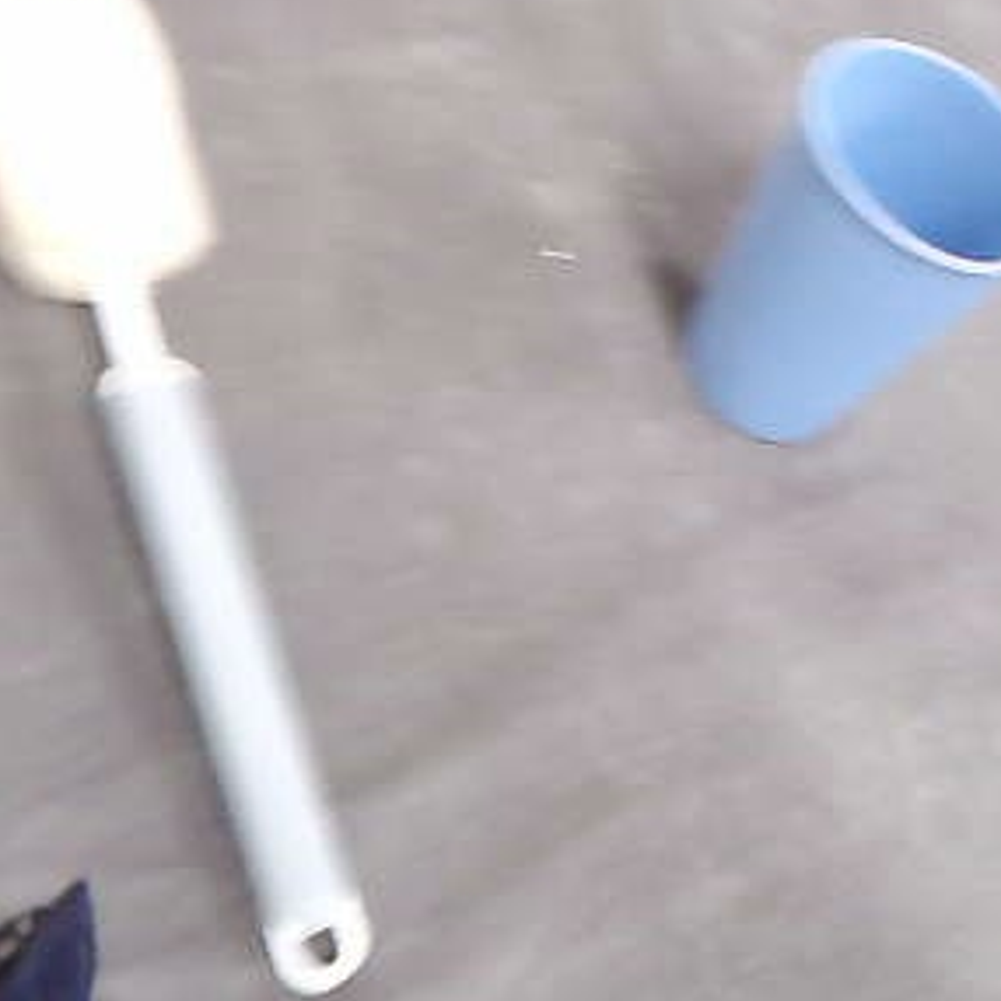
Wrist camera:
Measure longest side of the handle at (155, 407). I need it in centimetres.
16.6cm
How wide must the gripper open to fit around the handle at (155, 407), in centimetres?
2.3cm
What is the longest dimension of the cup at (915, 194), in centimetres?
11.8cm
